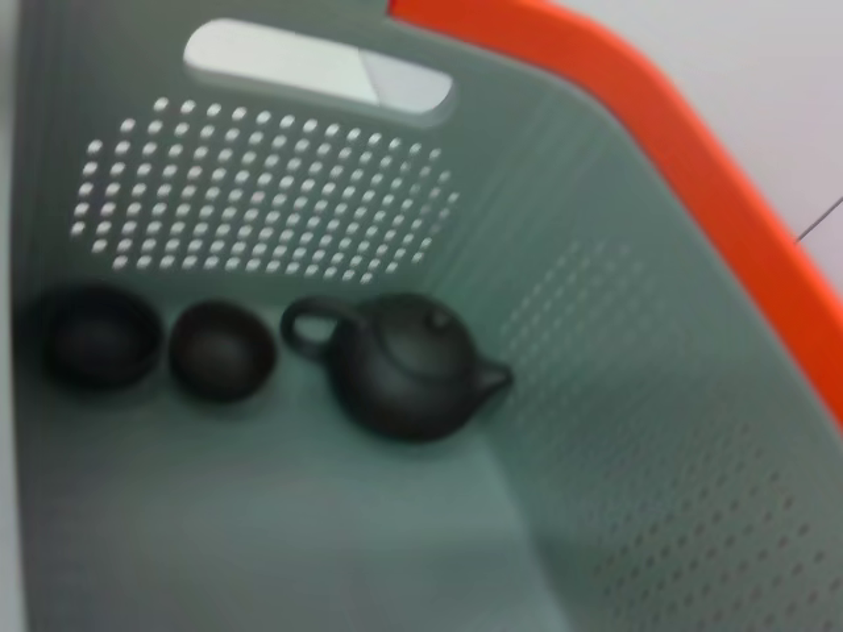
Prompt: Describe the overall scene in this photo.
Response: The slightly blurry view looks down into a grey-green plastic container with rows of small holes in its sides and a slot near the top of one wall. A dark teapot and two dark, rounded cup-like items sit along the far end of its floor. A bright rim and a pale surface are visible outside at the upper right.

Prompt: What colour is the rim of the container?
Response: The rim is bright orange-red.

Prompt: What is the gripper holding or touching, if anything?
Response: No gripper can be seen in the photo, and nothing is seen being held.

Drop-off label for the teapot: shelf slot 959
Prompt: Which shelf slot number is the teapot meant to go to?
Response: The teapot is meant to go to shelf slot 959.

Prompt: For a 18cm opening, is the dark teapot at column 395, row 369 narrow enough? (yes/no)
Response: Yes

